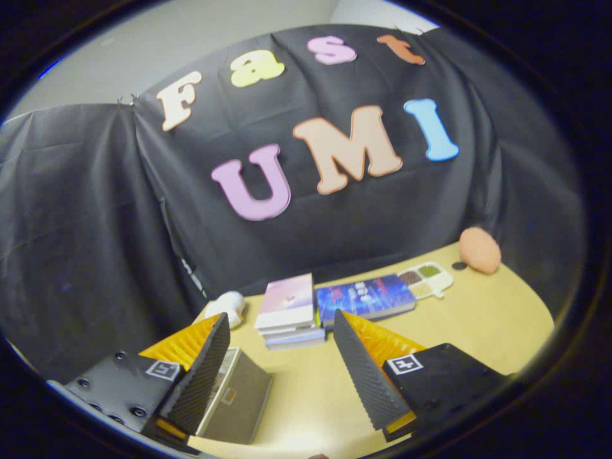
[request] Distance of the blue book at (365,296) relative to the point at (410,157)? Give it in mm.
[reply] 631 millimetres.
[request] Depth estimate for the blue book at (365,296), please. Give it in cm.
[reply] 54.7 centimetres.
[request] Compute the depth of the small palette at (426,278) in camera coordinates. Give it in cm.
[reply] 56.9 centimetres.
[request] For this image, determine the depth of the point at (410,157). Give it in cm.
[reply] 72.9 centimetres.
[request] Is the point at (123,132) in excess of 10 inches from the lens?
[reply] Yes.
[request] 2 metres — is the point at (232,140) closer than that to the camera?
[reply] Yes.
